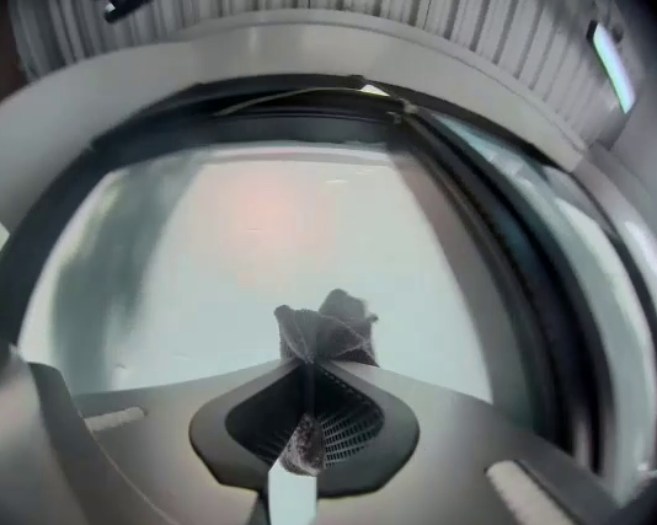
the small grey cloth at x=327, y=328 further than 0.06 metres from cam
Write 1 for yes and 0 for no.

1

